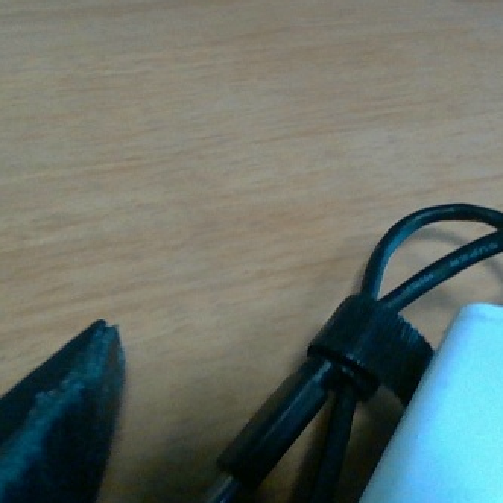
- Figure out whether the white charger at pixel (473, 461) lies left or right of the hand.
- right
